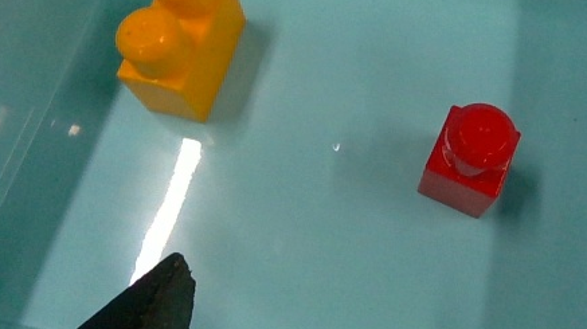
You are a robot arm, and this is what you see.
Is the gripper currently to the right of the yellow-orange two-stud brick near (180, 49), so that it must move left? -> yes
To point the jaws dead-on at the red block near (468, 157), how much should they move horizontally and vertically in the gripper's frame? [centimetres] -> Move the gripper 2.8 cm right and 3.5 cm down.
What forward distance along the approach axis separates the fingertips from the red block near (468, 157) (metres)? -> Estimated 0.090 m.
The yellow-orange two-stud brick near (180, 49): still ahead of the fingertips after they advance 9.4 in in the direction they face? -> no
